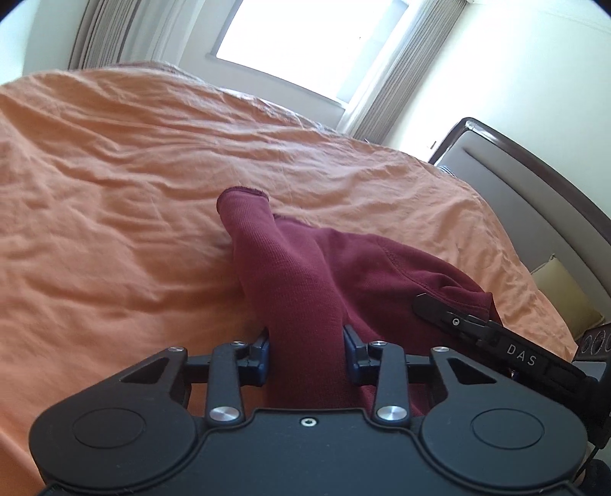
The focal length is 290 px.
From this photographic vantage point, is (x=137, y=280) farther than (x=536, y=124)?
No

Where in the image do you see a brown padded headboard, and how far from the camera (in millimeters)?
(535,182), 1111 millimeters

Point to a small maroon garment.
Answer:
(305, 274)

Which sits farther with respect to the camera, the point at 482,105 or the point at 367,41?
the point at 367,41

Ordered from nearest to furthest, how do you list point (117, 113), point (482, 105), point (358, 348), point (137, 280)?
point (358, 348)
point (137, 280)
point (117, 113)
point (482, 105)

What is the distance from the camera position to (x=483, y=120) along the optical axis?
1.588 m

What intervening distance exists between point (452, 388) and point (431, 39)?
123.83 inches

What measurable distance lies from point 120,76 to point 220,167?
0.369 meters

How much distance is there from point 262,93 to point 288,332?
276.9cm

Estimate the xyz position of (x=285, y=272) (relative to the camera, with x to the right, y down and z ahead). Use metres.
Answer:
(-0.013, 0.005, 0.158)

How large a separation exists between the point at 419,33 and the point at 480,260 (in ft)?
8.721

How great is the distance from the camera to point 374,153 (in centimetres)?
82.5

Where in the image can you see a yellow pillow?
[565, 290]

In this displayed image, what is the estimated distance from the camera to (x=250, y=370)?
0.103 m

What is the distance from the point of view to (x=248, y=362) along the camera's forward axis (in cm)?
10.6

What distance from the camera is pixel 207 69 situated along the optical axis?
79.65 inches

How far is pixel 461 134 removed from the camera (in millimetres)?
1612

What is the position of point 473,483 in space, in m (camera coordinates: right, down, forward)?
(0.030, 0.041, 0.034)

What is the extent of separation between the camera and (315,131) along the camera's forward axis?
0.714 m

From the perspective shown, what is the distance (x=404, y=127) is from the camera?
96.99 inches

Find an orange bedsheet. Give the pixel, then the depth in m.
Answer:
(113,190), 0.254 m
